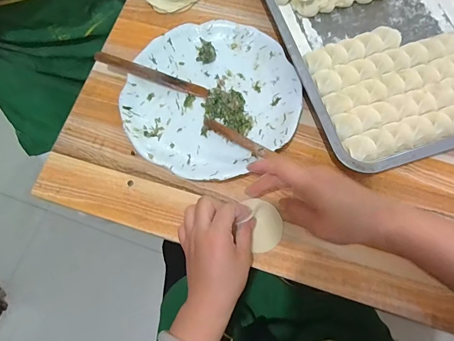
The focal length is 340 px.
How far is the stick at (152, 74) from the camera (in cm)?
43.8
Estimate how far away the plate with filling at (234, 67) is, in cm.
43.6
